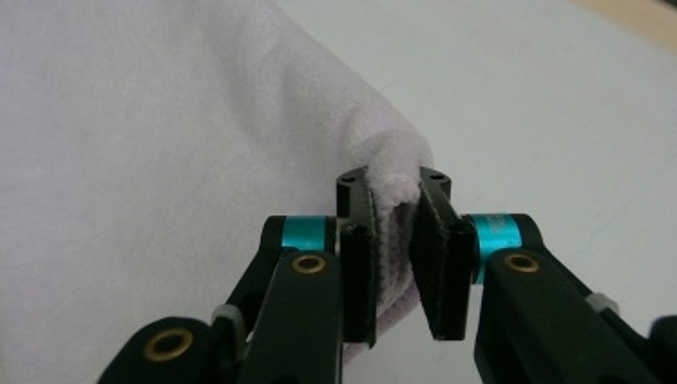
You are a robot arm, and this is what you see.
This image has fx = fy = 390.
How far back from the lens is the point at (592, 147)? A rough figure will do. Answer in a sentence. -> The picture puts the point at (592, 147) at a depth of 8in.
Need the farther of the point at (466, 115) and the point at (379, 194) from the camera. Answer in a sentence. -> As for the point at (466, 115) and the point at (379, 194), the farther away is the point at (466, 115).
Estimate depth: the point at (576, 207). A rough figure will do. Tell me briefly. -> Measured from the camera, the point at (576, 207) is 7in away.
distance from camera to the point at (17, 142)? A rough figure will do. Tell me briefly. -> The point at (17, 142) lies at roughly 9in from the camera.
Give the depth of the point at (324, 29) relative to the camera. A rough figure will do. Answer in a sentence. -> Looking through the camera, the point at (324, 29) is about 10in away.
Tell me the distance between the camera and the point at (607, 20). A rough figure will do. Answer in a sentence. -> Relative to the camera, the point at (607, 20) sits at a depth of 10in.
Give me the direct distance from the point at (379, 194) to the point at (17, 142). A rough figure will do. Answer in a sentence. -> In the real scene, the point at (379, 194) and the point at (17, 142) are separated by 9in, point to point.
